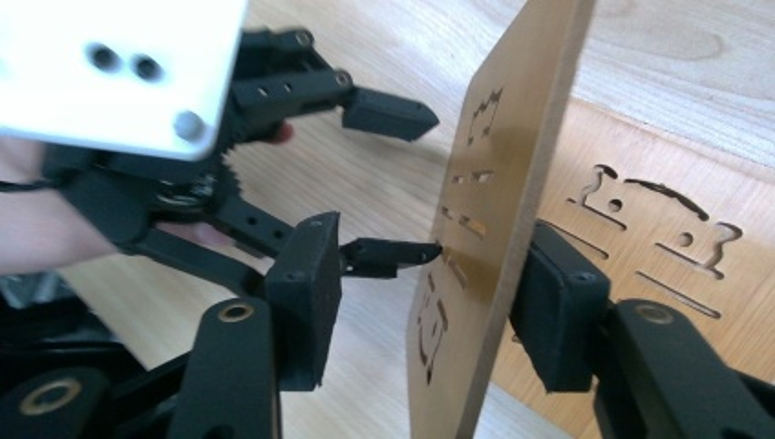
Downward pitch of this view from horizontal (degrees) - 70 deg
